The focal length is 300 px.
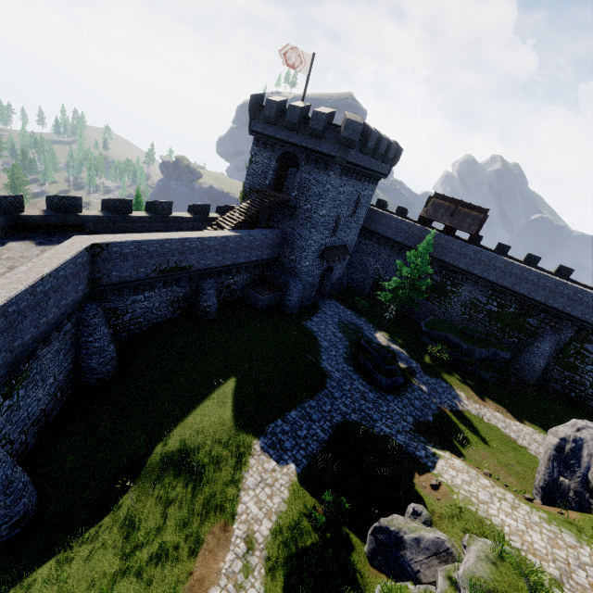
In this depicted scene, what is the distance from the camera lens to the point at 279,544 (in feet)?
38.5

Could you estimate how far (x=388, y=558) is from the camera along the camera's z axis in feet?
37.9

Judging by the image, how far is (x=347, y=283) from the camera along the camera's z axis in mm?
41438

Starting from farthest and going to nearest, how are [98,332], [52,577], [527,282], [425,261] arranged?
[527,282], [425,261], [98,332], [52,577]

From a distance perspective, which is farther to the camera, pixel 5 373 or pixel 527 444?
pixel 527 444

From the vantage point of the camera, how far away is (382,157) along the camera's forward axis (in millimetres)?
28438

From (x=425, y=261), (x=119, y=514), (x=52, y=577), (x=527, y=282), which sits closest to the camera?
(x=52, y=577)

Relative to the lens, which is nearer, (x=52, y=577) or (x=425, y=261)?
(x=52, y=577)

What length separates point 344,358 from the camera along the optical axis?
24.4 m

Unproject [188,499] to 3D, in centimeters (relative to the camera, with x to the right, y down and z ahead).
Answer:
(-475, 895, 1305)

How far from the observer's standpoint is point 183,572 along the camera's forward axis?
10.9 metres

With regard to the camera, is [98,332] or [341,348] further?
[341,348]

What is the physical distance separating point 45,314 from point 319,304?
23895 millimetres

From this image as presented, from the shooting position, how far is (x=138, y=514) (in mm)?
12648

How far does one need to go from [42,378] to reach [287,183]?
27.2 meters

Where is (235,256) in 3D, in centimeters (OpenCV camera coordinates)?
(-498, -331, 2433)

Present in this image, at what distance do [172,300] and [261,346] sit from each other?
7.42 meters

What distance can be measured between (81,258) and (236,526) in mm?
13992

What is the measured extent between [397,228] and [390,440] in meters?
26.6

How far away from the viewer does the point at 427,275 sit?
35.2m

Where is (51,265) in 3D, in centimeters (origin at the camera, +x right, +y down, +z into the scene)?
(-1028, -130, 1244)

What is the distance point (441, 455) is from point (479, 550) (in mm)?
6125

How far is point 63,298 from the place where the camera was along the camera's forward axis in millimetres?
13539
